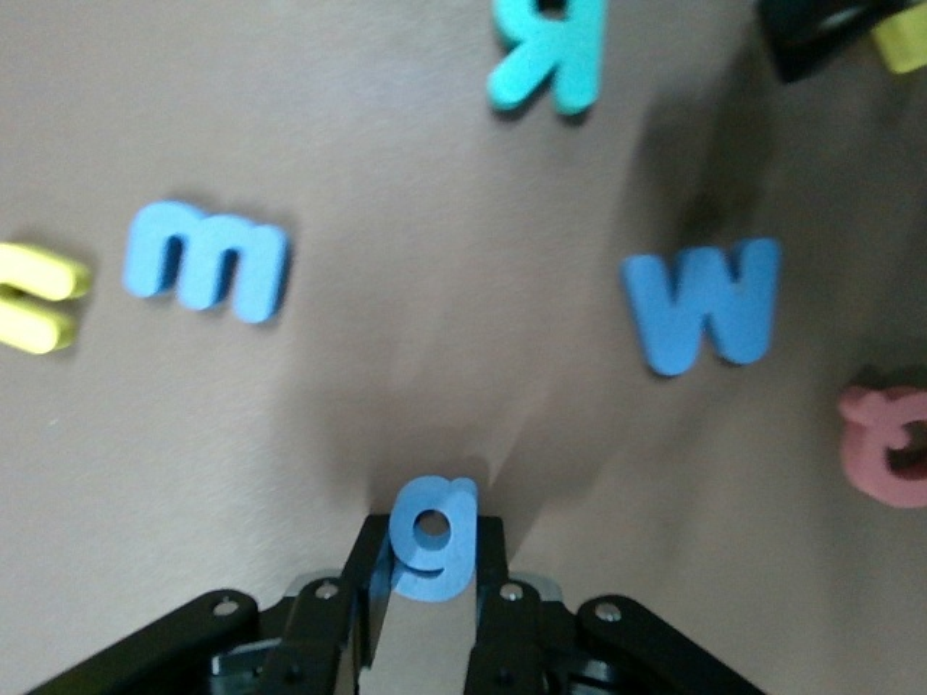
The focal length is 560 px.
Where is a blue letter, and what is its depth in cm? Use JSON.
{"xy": [719, 303], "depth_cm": 14.2}
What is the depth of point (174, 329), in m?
0.15
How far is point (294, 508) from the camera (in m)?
0.15
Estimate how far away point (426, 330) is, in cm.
14.8
